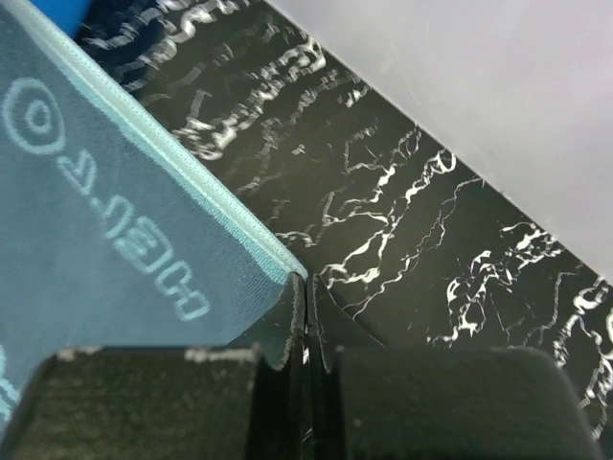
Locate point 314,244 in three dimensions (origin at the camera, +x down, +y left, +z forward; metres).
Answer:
(0.011, -0.004, 0.391)

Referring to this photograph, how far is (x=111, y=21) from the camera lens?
0.45m

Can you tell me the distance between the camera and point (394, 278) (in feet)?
1.28

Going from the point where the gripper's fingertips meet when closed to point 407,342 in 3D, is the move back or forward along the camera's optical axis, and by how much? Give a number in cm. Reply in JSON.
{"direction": "forward", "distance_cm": 22.1}

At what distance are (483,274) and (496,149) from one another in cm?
13.6

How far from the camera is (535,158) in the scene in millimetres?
377

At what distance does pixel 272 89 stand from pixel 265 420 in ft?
1.46

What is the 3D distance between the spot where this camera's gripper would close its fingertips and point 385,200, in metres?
0.29

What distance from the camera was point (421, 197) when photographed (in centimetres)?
42.4

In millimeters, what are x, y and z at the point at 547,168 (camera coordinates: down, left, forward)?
(-67, -240, 376)

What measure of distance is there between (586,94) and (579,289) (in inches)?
8.64

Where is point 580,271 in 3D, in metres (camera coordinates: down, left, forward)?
(0.042, -0.306, 0.419)

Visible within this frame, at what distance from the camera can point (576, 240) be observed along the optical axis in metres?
0.41

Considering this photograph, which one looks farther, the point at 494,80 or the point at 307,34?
the point at 307,34

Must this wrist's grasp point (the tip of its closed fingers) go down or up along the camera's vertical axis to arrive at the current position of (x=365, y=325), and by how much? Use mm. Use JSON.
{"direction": "down", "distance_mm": 71}

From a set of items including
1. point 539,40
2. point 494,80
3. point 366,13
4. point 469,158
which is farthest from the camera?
point 469,158

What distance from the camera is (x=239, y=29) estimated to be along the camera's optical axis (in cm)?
47.0

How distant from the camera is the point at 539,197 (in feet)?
1.34

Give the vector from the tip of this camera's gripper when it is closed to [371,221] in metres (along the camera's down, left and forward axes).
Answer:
(-0.033, -0.068, 0.258)

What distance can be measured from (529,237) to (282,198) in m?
0.28

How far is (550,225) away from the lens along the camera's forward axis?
422mm

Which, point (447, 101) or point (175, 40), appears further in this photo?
point (175, 40)

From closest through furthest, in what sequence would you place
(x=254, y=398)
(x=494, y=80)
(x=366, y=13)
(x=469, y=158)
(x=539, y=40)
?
(x=254, y=398), (x=539, y=40), (x=494, y=80), (x=366, y=13), (x=469, y=158)

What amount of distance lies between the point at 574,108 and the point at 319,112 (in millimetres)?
253

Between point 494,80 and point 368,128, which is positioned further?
point 368,128

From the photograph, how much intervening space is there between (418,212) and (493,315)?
0.13 metres

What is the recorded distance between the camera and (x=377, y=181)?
0.42 meters
